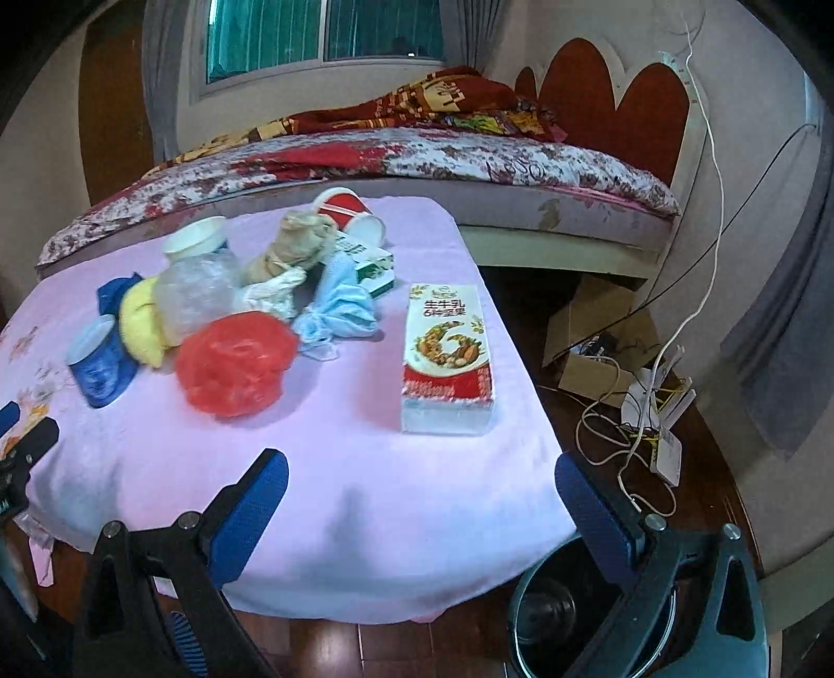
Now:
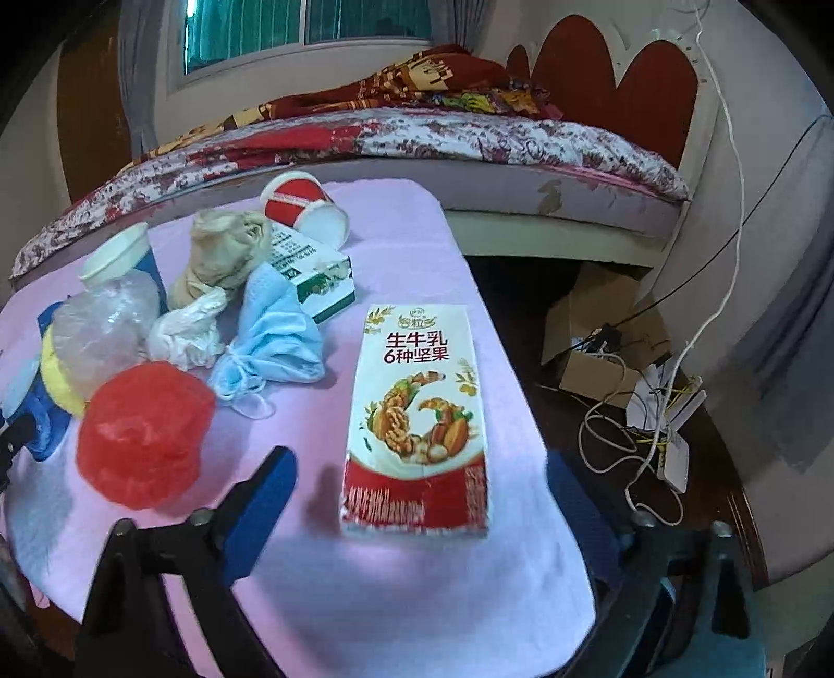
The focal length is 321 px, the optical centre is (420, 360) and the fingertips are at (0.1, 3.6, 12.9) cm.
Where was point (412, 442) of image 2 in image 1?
[444, 357]
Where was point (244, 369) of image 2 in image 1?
[320, 323]
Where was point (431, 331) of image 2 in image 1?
[453, 299]
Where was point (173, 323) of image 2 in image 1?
[260, 290]
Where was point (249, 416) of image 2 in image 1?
[319, 359]
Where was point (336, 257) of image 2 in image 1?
[382, 254]
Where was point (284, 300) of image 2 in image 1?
[351, 278]
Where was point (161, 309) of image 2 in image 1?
[241, 282]
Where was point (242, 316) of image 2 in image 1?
[321, 286]
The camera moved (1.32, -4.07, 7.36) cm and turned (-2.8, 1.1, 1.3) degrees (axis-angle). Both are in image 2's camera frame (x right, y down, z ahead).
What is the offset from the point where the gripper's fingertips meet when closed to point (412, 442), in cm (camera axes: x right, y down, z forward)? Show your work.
Same point in image 1: (444, 357)
Lens distortion: small
With the camera's turn undone = (444, 357) rotated by (2.8, -1.1, -1.3) degrees = (438, 341)
Shift in y = 341 - 442 = -101 px
Pixels from centre = 341 - 360 = -19 px
Depth = (focal length * move down - pixels from centre * move ahead) / shift = (321 * (-4.07) - (-19) * 7.36) / (-101) = (-1306.47 - (-139.84)) / (-101) = -1166.63 / (-101) = 11.6 cm
Right of the camera = (x - centre x) * depth / focal length = (412 - 420) * 11.6 / 321 = -0.3 cm
Down from the camera = (y - centre y) * depth / focal length = (442 - 360) * 11.6 / 321 = 3.0 cm
Offset = (right, down, depth) - fingertips = (-0.3, 3.0, 11.6) - (0.1, 3.6, 12.9) = (-0.4, -0.6, -1.3) cm
Between the fingers? yes
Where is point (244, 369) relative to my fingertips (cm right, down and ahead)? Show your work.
Same point in image 1: (320, 323)
Lens distortion: too large to triangulate
Depth ≈ 15.0 cm
Right of the camera ≈ -9.2 cm
Down from the camera ≈ 0.5 cm
Offset = (right, down, depth) - fingertips = (-9.2, 0.5, 15.0) - (0.1, 3.6, 12.9) = (-9.3, -3.1, 2.1) cm
Between the fingers? no
